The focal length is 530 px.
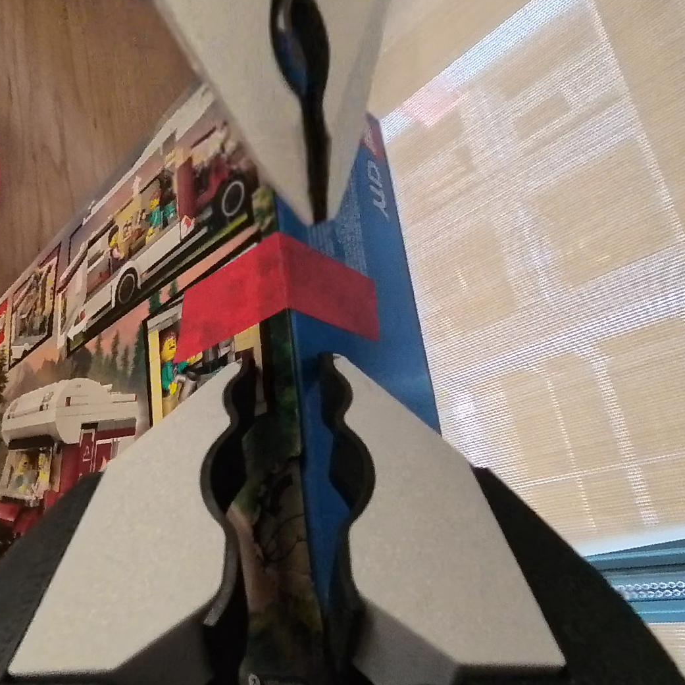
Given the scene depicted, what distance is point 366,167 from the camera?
0.226 meters

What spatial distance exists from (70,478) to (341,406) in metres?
0.152

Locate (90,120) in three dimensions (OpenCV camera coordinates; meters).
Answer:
(-0.218, -0.185, 0.466)

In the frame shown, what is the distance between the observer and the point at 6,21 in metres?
0.438

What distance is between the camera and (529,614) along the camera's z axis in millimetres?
68

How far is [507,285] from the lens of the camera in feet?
1.906

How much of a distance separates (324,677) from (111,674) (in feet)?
0.241

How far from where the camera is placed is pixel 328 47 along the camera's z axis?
134 mm

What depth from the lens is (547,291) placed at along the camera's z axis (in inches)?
21.82

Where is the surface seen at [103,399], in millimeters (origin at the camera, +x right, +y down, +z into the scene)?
(-98, 24, 206)

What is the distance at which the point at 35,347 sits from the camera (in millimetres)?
266

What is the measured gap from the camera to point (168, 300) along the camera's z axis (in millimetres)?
190

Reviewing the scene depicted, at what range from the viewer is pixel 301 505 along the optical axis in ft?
0.427

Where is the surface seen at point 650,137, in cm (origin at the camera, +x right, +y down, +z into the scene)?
(26.6, -17.2, 52.1)
